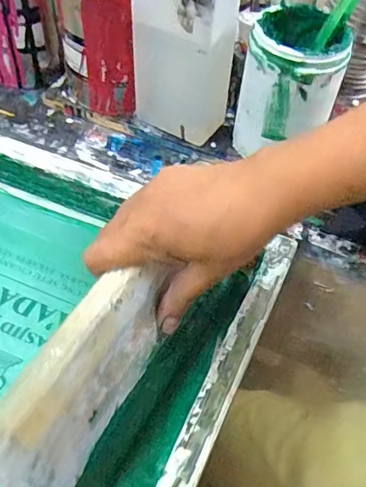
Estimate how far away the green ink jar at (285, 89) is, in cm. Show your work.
Opposite edges: (279, 4), (253, 152)
Physical size: about 16.2 cm
Size in the image = sqrt((279 - 253)^2 + (152 - 4)^2) = 150 px
Focal length: about 480 px
Depth = focal length * physical size / size in the image = 480 * 16.2 / 150 = 51.8 cm
